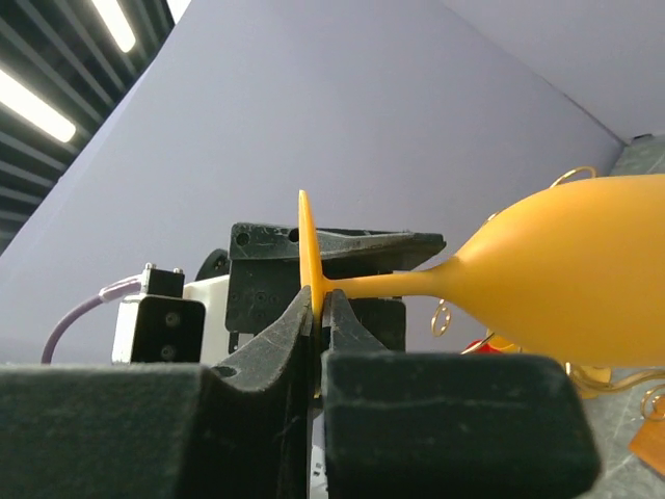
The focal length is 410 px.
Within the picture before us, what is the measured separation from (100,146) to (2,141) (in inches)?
88.13

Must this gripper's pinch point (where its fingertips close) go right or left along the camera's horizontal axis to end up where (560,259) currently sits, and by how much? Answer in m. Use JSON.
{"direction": "right", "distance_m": 0.082}

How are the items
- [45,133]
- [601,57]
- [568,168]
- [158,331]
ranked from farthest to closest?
[45,133]
[568,168]
[601,57]
[158,331]

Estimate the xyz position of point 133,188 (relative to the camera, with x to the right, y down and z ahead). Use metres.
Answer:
(-0.374, -0.105, 0.735)

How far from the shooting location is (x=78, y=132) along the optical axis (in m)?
2.801

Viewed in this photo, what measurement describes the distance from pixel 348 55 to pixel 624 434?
0.750 meters

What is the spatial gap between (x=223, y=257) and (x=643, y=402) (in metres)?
0.532

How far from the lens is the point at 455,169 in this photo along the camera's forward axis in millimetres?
822

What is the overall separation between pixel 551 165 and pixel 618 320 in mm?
821

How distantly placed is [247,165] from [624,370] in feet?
2.267

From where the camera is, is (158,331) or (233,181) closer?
(158,331)

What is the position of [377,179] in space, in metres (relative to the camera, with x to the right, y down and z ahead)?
(0.073, -0.131, 0.797)

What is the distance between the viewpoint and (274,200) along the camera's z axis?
770 millimetres

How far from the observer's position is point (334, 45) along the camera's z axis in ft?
2.536

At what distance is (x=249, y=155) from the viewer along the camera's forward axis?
0.761 metres

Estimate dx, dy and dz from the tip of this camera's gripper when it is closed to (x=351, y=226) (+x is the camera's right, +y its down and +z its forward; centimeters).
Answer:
(2.5, -5.6, 64.4)

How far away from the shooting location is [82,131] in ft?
9.304

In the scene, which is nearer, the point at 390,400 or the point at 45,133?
the point at 390,400

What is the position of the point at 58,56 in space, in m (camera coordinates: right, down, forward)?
(-1.631, -1.099, 2.340)

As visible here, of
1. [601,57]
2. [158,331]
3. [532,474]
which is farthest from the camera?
[601,57]

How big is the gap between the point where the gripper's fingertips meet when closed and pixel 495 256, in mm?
64

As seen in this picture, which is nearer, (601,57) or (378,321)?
(378,321)

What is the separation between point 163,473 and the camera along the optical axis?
0.029 metres

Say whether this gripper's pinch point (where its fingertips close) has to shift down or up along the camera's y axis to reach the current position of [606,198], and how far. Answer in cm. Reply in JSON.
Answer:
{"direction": "up", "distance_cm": 3.4}

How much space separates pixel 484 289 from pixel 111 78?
10.878 feet

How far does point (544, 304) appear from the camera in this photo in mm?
148

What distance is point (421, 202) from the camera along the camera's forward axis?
813mm
